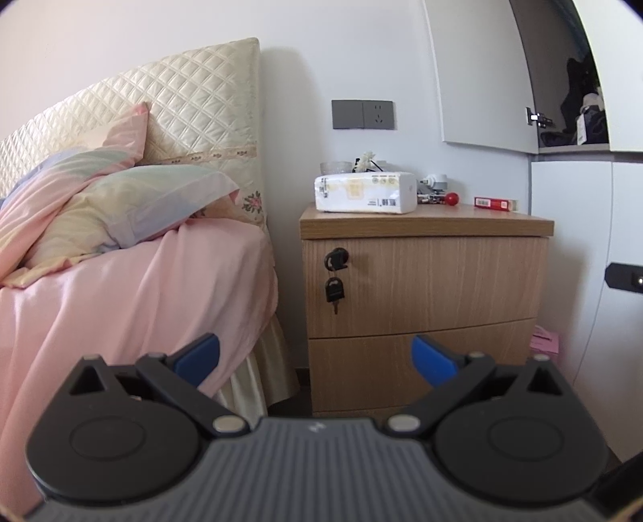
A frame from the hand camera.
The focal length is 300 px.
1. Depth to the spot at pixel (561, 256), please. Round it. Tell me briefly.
Around 64 centimetres.
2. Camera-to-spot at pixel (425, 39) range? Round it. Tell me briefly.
Close to 66 centimetres.
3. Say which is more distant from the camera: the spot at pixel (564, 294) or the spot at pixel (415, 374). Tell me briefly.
I'd go with the spot at pixel (564, 294).
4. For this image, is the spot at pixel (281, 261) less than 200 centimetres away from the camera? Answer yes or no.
Yes
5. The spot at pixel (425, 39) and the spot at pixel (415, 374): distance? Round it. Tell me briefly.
I get 90 centimetres.
